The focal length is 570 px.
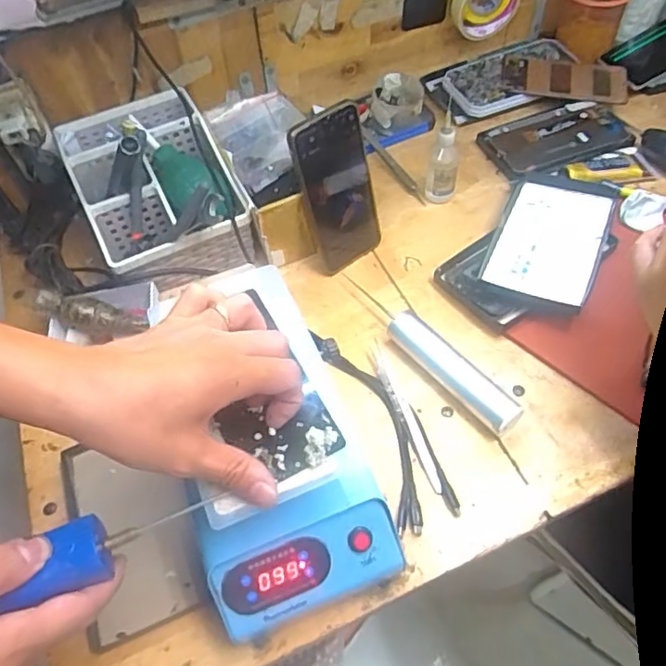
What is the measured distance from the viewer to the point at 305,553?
39.1cm

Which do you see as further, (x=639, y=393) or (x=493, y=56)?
(x=493, y=56)

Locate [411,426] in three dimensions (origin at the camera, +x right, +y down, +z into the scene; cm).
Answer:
(7.0, 8.4, 50.7)

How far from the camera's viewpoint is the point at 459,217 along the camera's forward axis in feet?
2.116

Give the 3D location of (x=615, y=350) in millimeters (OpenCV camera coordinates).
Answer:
(262, 16, 524)

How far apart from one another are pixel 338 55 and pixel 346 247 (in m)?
0.265

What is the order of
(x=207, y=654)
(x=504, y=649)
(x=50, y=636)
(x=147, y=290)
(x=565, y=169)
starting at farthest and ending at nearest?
(x=504, y=649), (x=565, y=169), (x=147, y=290), (x=207, y=654), (x=50, y=636)

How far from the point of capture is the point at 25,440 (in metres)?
0.527

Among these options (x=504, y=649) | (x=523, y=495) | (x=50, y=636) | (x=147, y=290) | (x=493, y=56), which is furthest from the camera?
(x=504, y=649)

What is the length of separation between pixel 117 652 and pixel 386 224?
489mm

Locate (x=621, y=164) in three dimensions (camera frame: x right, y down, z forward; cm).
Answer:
(32.9, -19.2, 64.3)

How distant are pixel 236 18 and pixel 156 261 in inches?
11.43

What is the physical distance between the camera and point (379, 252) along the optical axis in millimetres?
632

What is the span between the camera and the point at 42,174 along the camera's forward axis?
617 mm

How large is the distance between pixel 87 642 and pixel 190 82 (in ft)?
1.894

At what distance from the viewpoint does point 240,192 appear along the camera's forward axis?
22.54 inches

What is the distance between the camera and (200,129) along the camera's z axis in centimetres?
61.1

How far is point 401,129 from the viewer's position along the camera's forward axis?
72.7cm

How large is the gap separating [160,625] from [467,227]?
484mm

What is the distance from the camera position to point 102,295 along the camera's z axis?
1.826 ft

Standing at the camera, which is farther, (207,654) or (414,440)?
(414,440)

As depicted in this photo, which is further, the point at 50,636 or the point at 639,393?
the point at 639,393

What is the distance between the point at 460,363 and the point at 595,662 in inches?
28.60
